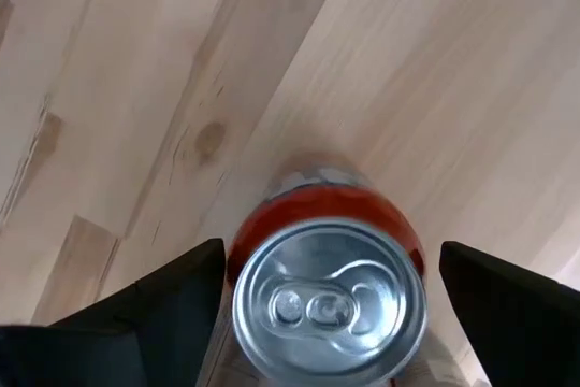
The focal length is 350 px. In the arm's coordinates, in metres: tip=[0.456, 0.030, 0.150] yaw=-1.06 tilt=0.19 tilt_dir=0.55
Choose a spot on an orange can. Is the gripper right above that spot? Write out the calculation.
Orange can: at (328, 301)
Where the gripper would land: (341, 252)
Gap right in the image ≈ -0.005 m
Gap up in the image ≈ -0.010 m
Image right, in the arm's axes = (cos(yaw), sin(yaw)) = (cos(-1.06), sin(-1.06)) = (0.489, -0.872)
Image up, in the arm's axes = (-sin(yaw), cos(yaw)) = (0.872, 0.489)
Move = gap right * image right + gap up * image up = -0.005 * (0.489, -0.872) + (-0.010) * (0.872, 0.489) = (-0.011, -0.001) m
Goal = tip + move = (0.456, 0.030) + (-0.011, -0.001) = (0.445, 0.029) m
Length of the move = sqrt((-0.011)^2 + (-0.001)^2) = 0.011 m
Lined up (within 0.02 m)? 0.011 < 0.02, so yes
